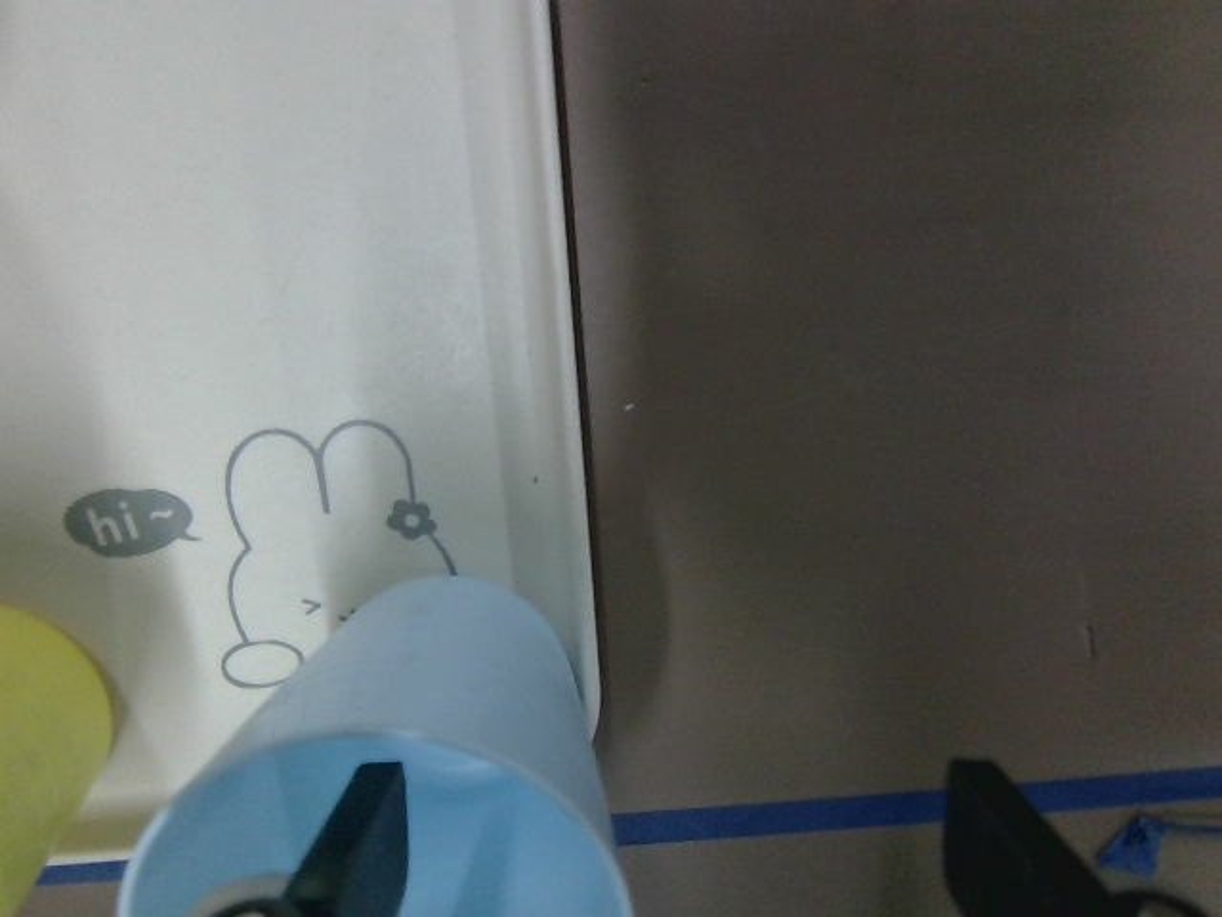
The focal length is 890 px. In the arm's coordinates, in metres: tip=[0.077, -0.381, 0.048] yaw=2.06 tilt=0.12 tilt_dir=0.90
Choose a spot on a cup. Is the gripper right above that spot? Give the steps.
Cup: pixel (447, 679)
Spot straight below the gripper: (656, 645)
Error right in the image ≈ -0.040 m
Error up in the image ≈ 0.025 m, after correcting for the viewing angle (in raw pixels, the point is below the landing spot)
Image right, in the arm's axes = (cos(yaw), sin(yaw)) = (cos(2.06), sin(2.06)) = (-0.470, 0.883)
Image up, in the arm's axes = (-sin(yaw), cos(yaw)) = (-0.883, -0.470)
Move = error right × image right + error up × image up = -0.040 × (-0.470, 0.883) + 0.025 × (-0.883, -0.470) = (-0.003, -0.047) m
New position = tip + move = (0.077, -0.381) + (-0.003, -0.047) = (0.074, -0.428) m
Length of the move = √((-0.003)² + (-0.047)²) = 0.047 m
Lined up (within 0.02 m)? 0.047 ≥ 0.02, so no
